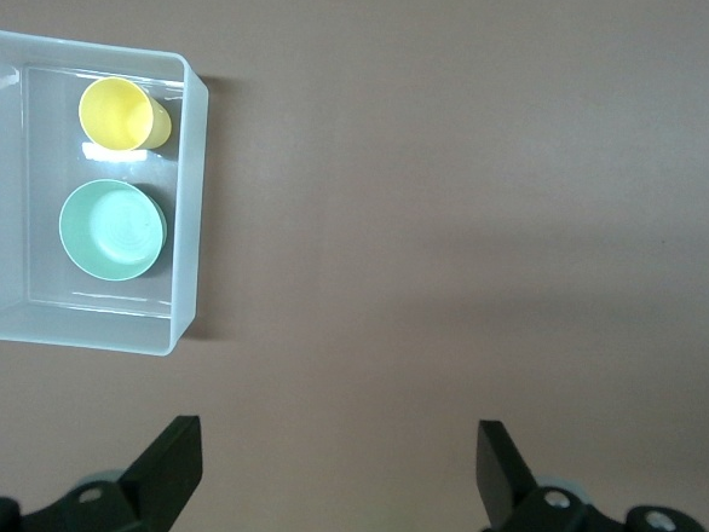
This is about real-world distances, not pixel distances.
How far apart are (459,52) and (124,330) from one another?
0.532 meters

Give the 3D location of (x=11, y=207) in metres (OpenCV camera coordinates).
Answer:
(-0.421, -0.072, 0.586)

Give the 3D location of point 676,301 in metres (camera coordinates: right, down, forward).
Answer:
(0.441, 0.049, 0.622)

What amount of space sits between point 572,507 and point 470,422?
58.4 centimetres

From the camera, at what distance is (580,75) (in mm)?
574

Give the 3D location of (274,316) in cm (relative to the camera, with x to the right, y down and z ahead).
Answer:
(-10.6, 6.6, 62.3)

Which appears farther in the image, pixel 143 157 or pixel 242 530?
pixel 242 530

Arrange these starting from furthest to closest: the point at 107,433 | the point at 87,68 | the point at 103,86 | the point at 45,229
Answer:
the point at 107,433 → the point at 45,229 → the point at 87,68 → the point at 103,86

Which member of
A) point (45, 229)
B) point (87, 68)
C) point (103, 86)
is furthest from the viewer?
point (45, 229)

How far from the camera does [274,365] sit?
63.4 cm

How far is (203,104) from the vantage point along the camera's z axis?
55.7 cm

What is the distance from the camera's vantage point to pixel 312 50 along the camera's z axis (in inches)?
22.42

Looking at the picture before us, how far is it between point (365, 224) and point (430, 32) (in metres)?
0.247

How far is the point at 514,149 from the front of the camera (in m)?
0.588

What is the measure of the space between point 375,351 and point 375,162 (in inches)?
9.77

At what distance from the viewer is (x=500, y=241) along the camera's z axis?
1.991ft

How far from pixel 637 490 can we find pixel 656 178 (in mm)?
451

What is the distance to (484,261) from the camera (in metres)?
0.611

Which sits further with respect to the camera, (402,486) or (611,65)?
(402,486)

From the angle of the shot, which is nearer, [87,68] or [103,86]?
[103,86]

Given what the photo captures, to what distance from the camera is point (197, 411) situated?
64.4 centimetres

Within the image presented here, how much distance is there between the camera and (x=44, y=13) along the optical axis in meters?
0.564

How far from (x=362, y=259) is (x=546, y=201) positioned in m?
0.250
